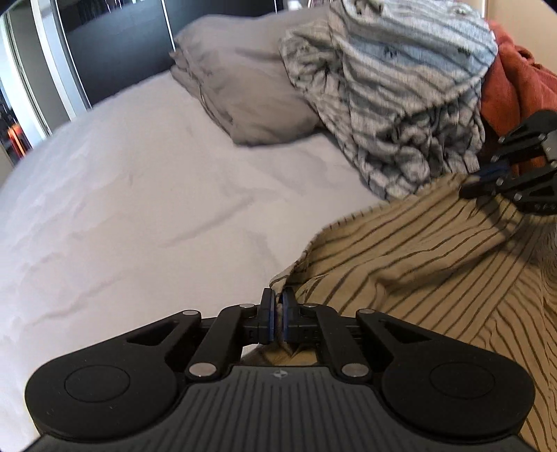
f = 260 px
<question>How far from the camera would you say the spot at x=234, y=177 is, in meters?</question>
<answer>~0.339 m</answer>
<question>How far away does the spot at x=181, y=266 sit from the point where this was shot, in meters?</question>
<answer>~0.251 m</answer>
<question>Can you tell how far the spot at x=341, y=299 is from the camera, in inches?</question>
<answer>~6.3 in</answer>
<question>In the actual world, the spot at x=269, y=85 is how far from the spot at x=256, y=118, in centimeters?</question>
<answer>~8.5 cm</answer>
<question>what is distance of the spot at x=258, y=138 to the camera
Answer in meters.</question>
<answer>~0.364 m</answer>
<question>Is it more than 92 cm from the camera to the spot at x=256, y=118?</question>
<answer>no</answer>
